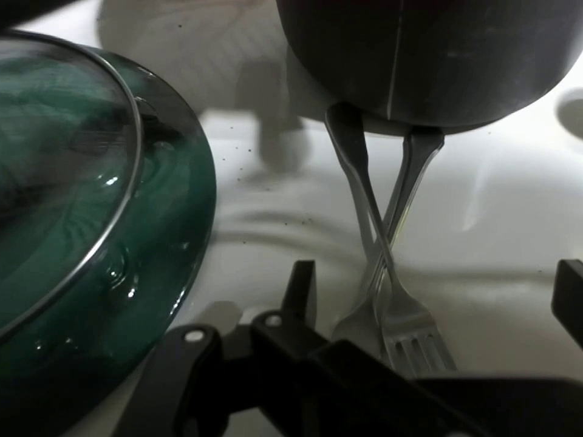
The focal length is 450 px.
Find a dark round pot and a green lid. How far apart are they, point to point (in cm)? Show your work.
Dark round pot: at (438, 62), depth ≈ 19.8 cm
Green lid: at (51, 135), depth ≈ 21.5 cm
Difference in the image plane ≈ 18.6 cm
Depth difference = 21.5 − 19.8 = 1.7 cm
Straight-line distance = √(difference in the image plane² + depth difference²) = √(18.6² + 1.7²) = 18.7 cm
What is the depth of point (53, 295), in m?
0.172
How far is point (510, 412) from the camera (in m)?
0.085
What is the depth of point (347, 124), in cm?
24.9
